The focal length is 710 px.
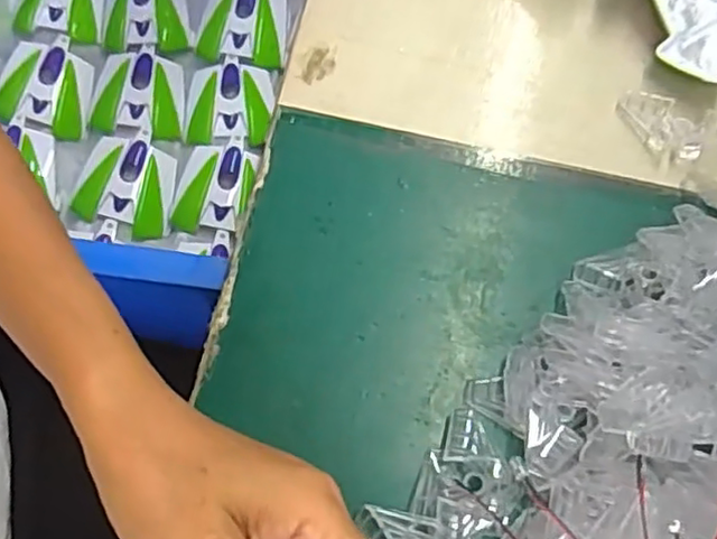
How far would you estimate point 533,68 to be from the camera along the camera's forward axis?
41.3 cm

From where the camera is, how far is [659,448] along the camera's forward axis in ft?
0.979

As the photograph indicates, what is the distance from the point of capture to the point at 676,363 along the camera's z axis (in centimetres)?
31.2

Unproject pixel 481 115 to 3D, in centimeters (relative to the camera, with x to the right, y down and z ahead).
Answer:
(6.6, -8.3, 40.1)

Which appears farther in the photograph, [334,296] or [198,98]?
[198,98]

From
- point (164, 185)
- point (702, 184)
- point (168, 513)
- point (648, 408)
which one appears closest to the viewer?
point (168, 513)

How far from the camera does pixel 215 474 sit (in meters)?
0.225

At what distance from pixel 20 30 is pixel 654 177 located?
0.673m

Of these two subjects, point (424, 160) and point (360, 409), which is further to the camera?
point (424, 160)

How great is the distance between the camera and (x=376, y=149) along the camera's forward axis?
395 mm

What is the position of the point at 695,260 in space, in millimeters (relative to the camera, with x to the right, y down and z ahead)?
(161, -3, 352)

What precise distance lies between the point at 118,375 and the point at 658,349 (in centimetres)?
22.6

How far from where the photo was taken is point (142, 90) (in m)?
0.728

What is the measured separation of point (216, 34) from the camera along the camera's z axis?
2.488ft

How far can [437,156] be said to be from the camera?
393 millimetres

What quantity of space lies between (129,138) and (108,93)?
0.204 ft

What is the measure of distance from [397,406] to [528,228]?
0.118m

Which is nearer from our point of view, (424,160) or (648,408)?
(648,408)

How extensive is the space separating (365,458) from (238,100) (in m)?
0.490

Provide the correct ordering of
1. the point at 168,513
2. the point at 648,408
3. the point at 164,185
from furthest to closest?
the point at 164,185 → the point at 648,408 → the point at 168,513

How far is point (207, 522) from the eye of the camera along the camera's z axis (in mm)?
217

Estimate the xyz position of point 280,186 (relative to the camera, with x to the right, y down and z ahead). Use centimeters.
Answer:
(-4.3, -4.4, 38.4)

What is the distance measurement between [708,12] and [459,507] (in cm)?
30.0
